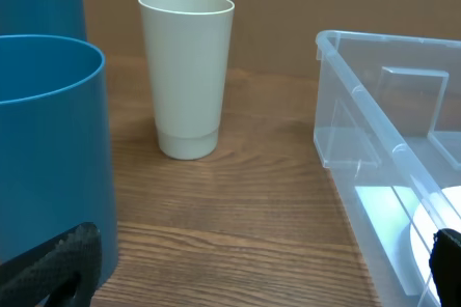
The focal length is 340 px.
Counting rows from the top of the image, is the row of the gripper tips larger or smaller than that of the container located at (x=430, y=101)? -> larger
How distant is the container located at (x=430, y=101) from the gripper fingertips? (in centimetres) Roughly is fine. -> around 41 cm
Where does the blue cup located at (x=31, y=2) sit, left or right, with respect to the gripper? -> left
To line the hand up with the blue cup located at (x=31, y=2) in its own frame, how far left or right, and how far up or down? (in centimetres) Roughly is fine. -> left 21 cm, up 4 cm
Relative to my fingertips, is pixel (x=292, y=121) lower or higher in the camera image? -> higher
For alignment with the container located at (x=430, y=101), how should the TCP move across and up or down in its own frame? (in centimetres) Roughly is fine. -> right 21 cm, down 10 cm
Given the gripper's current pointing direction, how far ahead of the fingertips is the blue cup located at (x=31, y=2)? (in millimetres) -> around 235 mm
